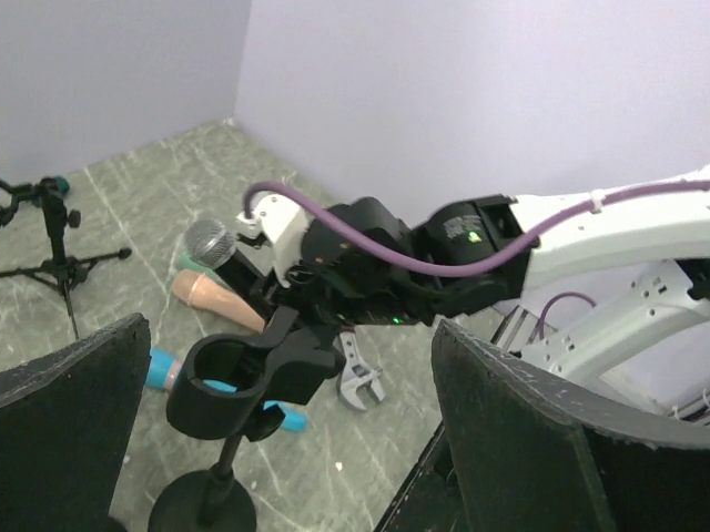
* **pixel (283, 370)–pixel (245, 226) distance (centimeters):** 17.4
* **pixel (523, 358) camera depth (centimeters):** 59.0
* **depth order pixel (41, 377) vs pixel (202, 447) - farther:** pixel (202, 447)
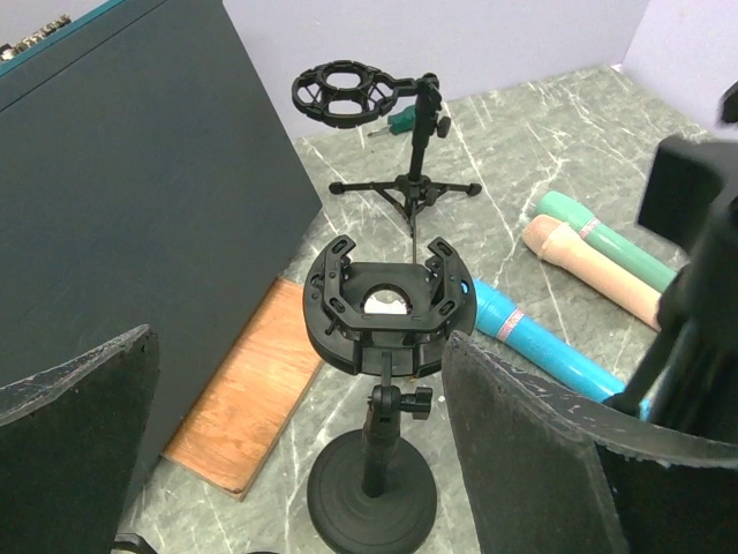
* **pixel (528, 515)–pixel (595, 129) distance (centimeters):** 80.4
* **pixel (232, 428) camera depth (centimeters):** 44.1
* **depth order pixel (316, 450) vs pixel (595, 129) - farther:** pixel (595, 129)
